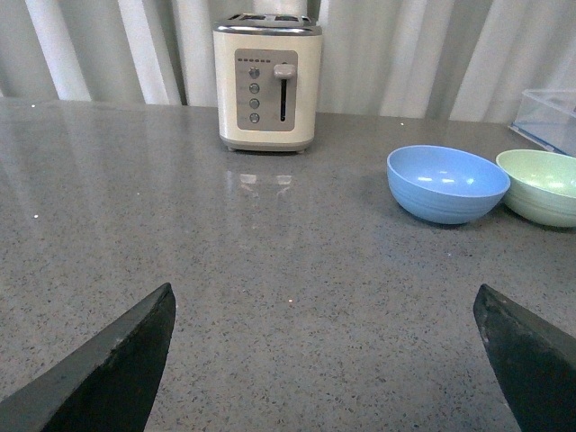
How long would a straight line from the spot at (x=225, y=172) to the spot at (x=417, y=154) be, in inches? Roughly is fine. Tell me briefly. The straight-line distance between the spot at (x=225, y=172) and the spot at (x=417, y=154) is 10 inches.
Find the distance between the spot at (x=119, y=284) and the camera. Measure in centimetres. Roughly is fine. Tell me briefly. The spot at (x=119, y=284) appears at a camera distance of 31 centimetres.
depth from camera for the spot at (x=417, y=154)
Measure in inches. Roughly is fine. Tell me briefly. The spot at (x=417, y=154) sits 18 inches from the camera.
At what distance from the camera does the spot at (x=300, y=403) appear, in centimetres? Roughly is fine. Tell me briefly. The estimated depth of the spot at (x=300, y=403) from the camera is 22 centimetres.
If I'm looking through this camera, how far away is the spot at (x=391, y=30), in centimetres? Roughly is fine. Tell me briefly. The camera sees the spot at (x=391, y=30) at a depth of 69 centimetres.
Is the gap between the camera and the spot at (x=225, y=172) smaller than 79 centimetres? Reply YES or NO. YES
